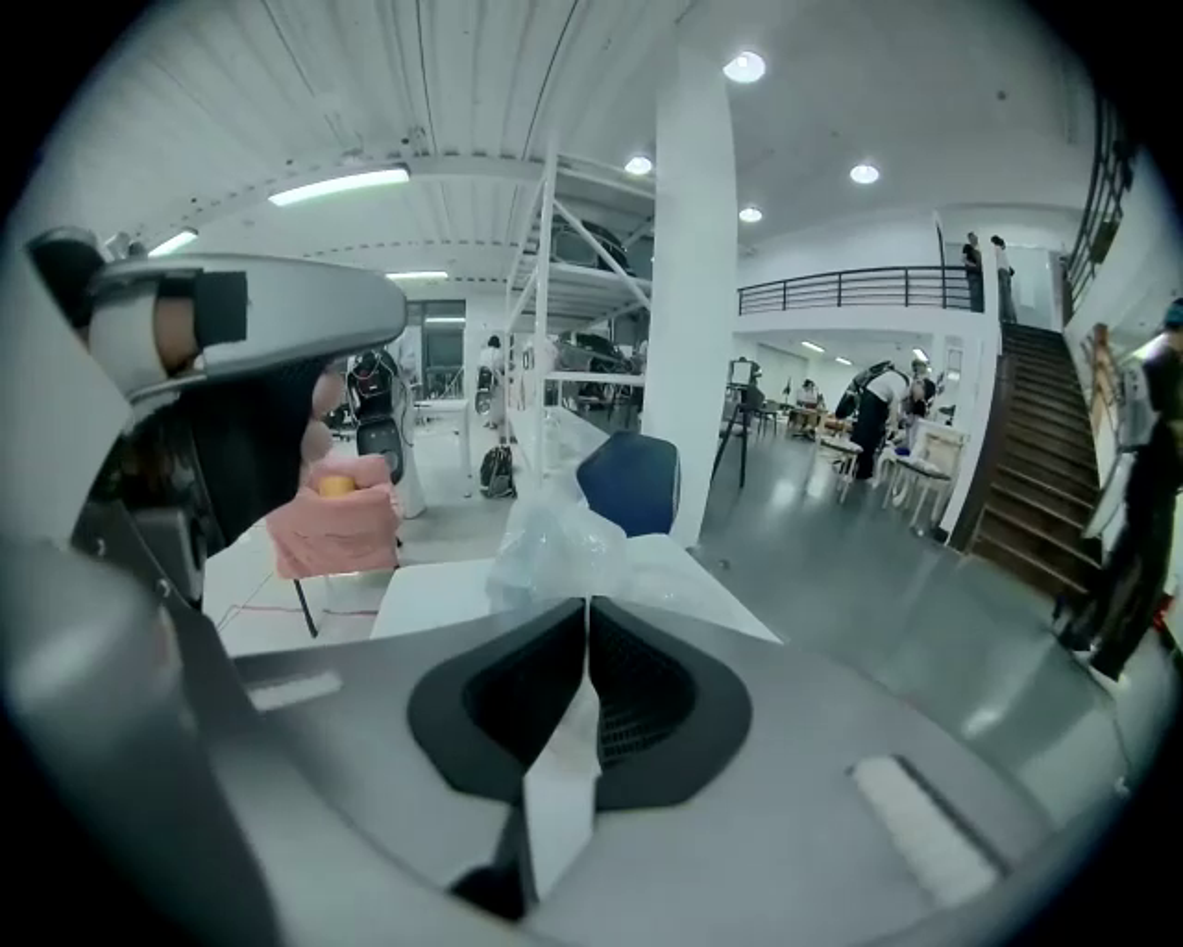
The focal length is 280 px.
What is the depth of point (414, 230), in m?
2.732
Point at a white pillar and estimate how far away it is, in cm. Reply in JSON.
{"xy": [692, 324], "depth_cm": 97.1}
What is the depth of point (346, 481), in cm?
121.9
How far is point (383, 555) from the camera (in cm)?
108.1
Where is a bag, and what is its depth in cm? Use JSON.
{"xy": [500, 461], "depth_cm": 231.5}
